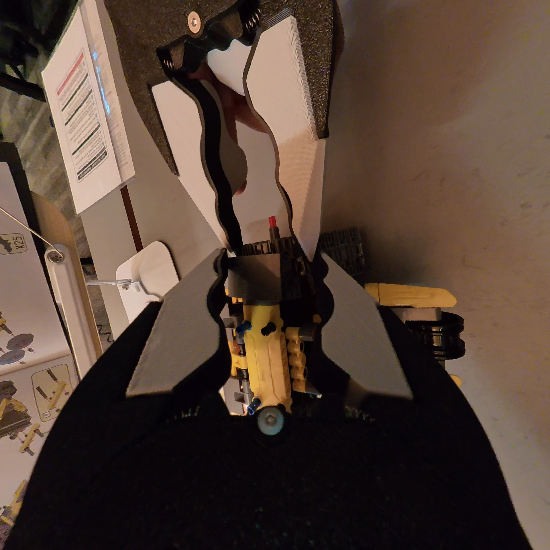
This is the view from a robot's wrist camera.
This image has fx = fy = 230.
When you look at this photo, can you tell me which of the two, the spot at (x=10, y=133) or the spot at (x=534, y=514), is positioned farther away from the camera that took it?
The spot at (x=10, y=133)
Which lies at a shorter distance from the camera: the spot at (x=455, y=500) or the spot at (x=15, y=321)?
The spot at (x=455, y=500)
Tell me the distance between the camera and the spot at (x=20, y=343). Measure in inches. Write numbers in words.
Eight inches
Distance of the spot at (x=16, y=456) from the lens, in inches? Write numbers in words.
Seven inches
